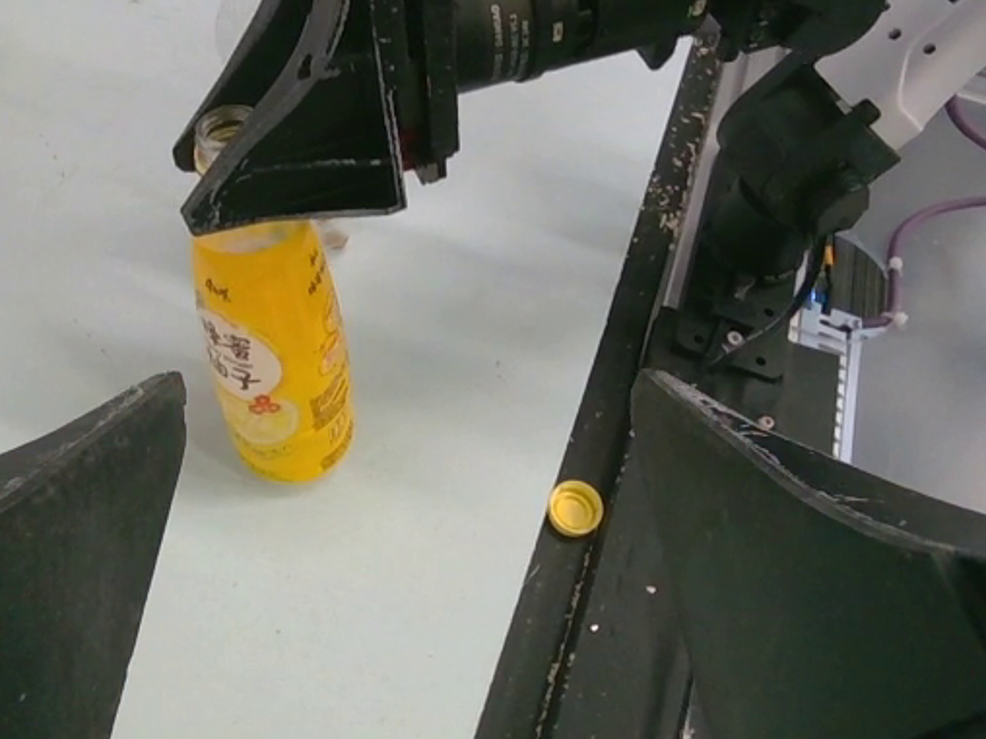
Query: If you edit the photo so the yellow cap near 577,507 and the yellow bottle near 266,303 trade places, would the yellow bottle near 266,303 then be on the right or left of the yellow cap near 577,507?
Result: right
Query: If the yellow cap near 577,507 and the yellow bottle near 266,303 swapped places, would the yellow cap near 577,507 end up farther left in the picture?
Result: yes
